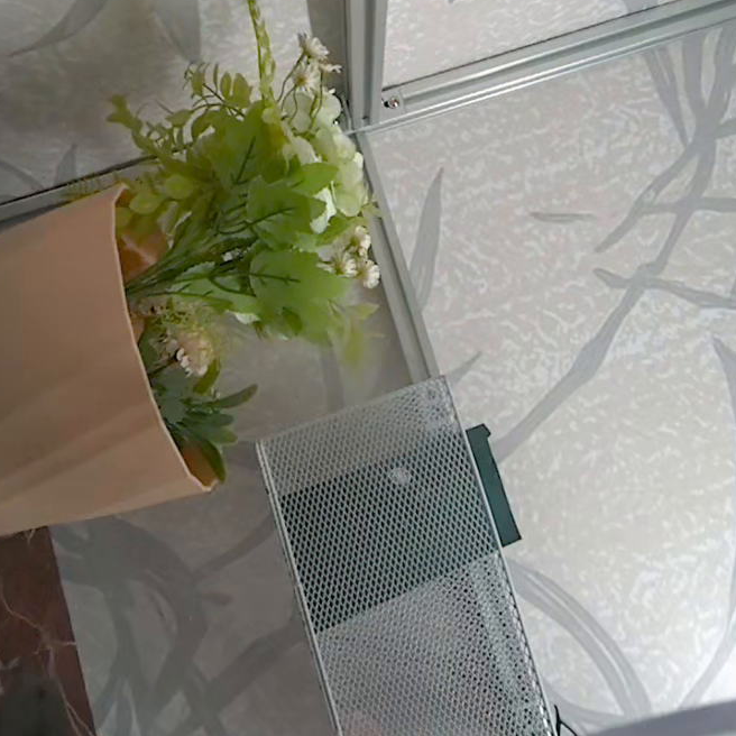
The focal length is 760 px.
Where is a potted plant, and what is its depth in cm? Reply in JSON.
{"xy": [25, 397], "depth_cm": 41.8}
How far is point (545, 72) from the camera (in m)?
0.814
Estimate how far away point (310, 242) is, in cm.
52.5
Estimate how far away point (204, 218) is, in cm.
51.5
